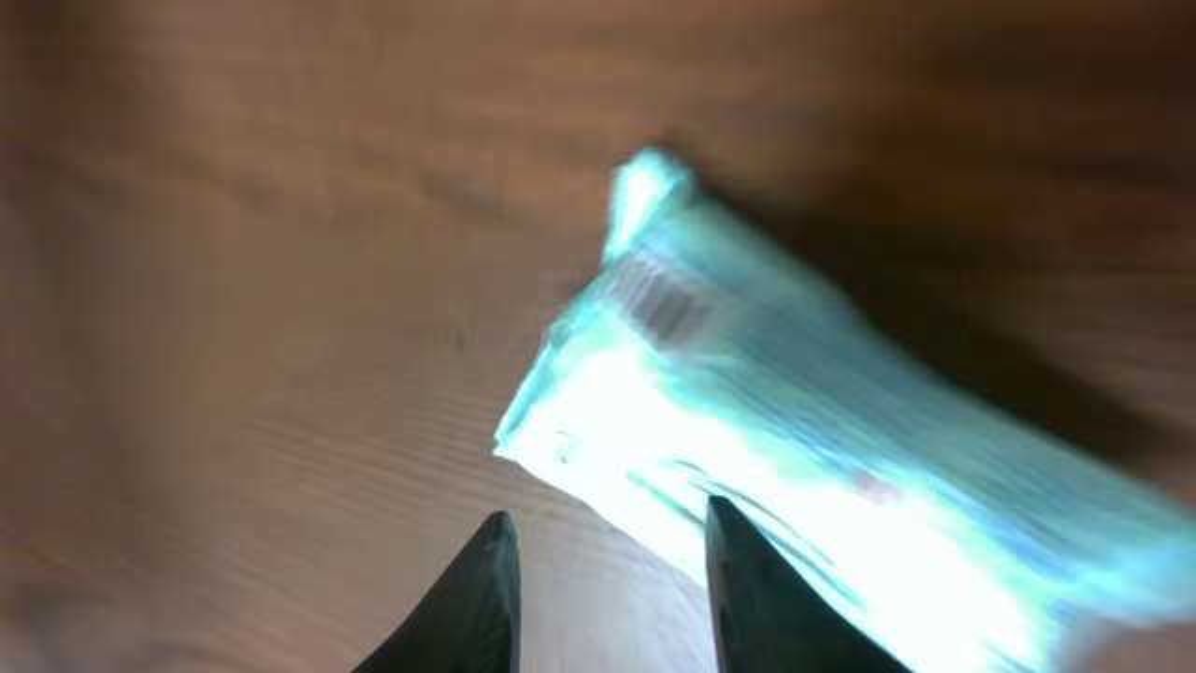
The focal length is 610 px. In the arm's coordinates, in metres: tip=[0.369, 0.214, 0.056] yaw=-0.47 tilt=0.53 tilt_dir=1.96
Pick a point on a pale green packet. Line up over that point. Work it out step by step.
Pale green packet: at (716, 384)
Spot straight below the gripper: (672, 474)
Error right in the image ≈ 0.010 m
Error up in the image ≈ 0.021 m
Image right, in the arm's axes = (cos(yaw), sin(yaw)) = (cos(-0.47), sin(-0.47)) = (0.892, -0.453)
Image up, in the arm's axes = (-sin(yaw), cos(yaw)) = (0.453, 0.892)
Move = error right · image right + error up · image up = 0.010 · (0.892, -0.453) + 0.021 · (0.453, 0.892) = (0.018, 0.014) m
Target = tip + move = (0.369, 0.214) + (0.018, 0.014) = (0.387, 0.228) m
Length of the move = √(0.018² + 0.014²) = 0.023 m
Lined up to begin with (within 0.02 m)? 0.023 ≥ 0.02, so no
